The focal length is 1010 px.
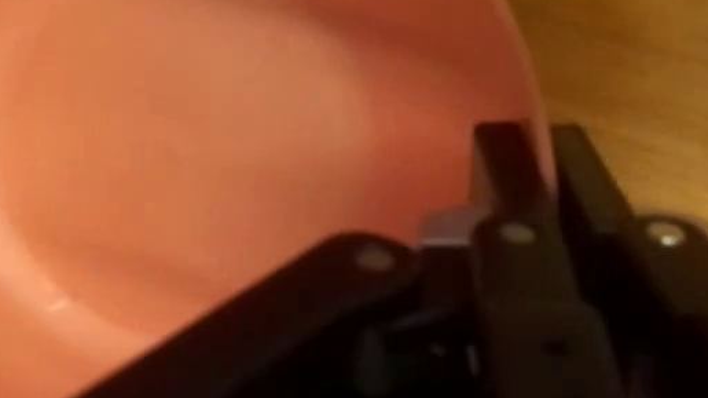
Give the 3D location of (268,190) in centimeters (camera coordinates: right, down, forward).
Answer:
(-2.0, -0.2, 23.8)

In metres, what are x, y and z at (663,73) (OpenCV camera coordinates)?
(0.069, -0.028, 0.224)

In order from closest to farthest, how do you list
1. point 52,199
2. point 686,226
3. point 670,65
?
point 686,226, point 670,65, point 52,199

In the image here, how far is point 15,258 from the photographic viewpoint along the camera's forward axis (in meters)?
0.245

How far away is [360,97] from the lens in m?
0.224

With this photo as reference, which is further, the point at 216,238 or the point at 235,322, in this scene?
the point at 216,238

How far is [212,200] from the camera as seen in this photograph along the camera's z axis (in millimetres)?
241

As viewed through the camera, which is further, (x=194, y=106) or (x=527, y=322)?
(x=194, y=106)

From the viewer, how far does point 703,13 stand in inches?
8.61

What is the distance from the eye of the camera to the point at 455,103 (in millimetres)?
200

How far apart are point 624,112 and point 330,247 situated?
0.415 ft

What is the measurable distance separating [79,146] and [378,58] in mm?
77

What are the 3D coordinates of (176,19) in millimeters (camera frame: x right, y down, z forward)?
(-41, -41, 229)

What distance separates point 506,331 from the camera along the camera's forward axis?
0.101 metres

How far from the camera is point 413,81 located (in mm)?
210

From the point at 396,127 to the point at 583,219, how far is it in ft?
0.274

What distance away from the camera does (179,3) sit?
0.745 ft

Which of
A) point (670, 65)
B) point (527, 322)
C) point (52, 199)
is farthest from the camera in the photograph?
point (52, 199)

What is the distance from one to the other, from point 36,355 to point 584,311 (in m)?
0.169

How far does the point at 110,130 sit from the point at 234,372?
149 millimetres

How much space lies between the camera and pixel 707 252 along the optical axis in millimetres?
126

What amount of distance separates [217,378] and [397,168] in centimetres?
12.5

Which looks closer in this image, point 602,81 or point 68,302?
point 602,81
